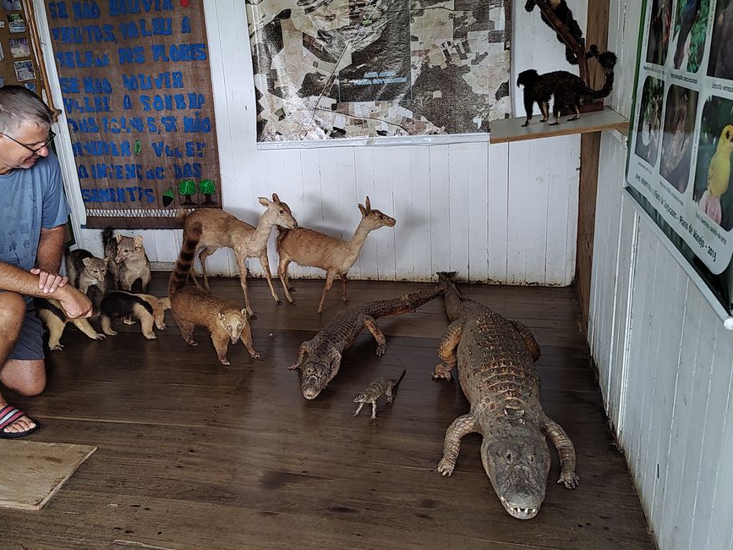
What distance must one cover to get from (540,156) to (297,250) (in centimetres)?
183

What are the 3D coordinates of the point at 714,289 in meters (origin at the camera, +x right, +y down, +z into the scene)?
(0.81, 0.03, 1.49)

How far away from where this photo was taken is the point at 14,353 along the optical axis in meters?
3.24

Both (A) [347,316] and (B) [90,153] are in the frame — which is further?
(B) [90,153]

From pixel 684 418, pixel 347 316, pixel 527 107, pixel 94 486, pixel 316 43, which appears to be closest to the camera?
pixel 684 418

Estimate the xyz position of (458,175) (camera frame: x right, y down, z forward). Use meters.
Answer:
(0.67, -0.72, 4.53)

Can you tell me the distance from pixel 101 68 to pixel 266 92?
137 cm

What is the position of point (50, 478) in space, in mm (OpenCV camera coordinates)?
(-1356, 872, 2586)

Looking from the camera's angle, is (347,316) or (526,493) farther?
(347,316)

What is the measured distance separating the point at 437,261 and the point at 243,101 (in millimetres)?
1921

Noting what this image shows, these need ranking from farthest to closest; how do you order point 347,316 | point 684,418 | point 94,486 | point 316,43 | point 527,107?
point 316,43, point 347,316, point 527,107, point 94,486, point 684,418

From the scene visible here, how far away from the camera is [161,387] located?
337 centimetres

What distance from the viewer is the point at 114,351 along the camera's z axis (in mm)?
3854

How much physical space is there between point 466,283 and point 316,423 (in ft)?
7.11

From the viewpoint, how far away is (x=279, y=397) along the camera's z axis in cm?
320

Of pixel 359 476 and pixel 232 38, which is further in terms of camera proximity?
pixel 232 38

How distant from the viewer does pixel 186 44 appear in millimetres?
4565

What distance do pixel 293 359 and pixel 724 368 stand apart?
8.06ft

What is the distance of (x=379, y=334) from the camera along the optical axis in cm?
367

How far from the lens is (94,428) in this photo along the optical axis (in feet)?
9.80

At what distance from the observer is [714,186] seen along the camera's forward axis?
4.80ft

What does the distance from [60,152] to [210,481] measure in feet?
12.0

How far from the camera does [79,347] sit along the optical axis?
155 inches
